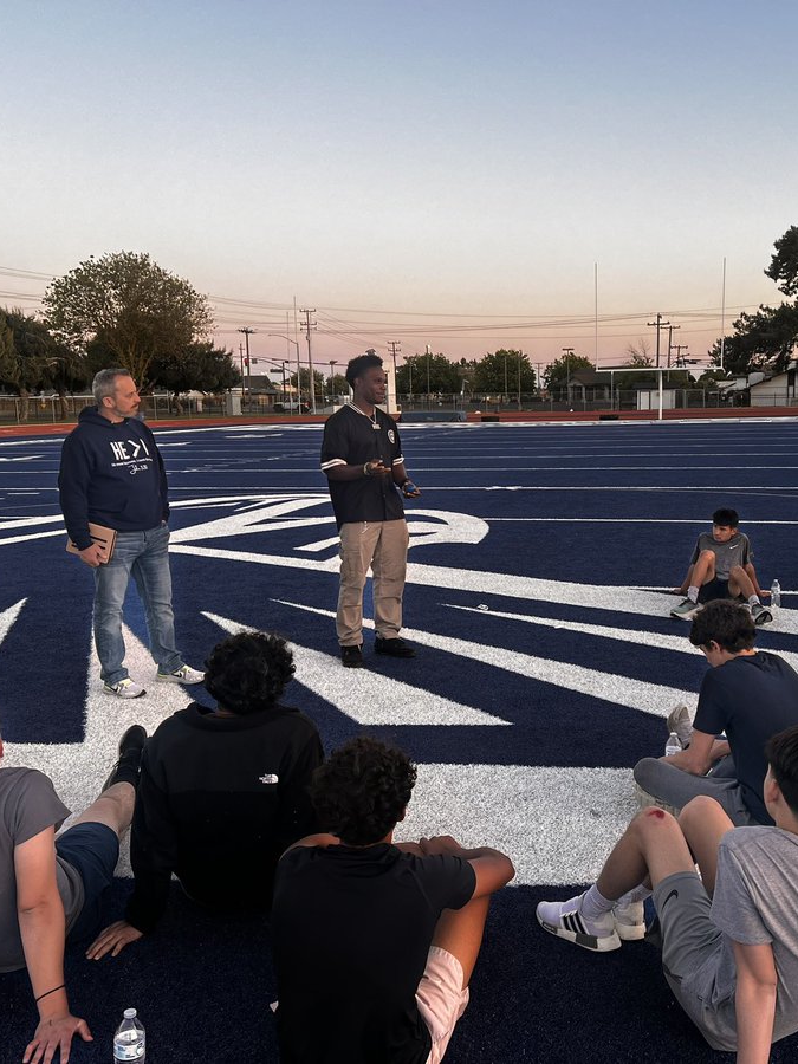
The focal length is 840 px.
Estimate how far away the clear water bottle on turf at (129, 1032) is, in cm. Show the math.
Edge pixels: (129, 1008), (129, 1063)
Physical size ≈ 17.1 cm
Size in pixels = 1063 − 1008 = 55 px
Depth = focal length × physical size ÷ size in pixels = 840 × 17.1 ÷ 55 = 261.2 cm
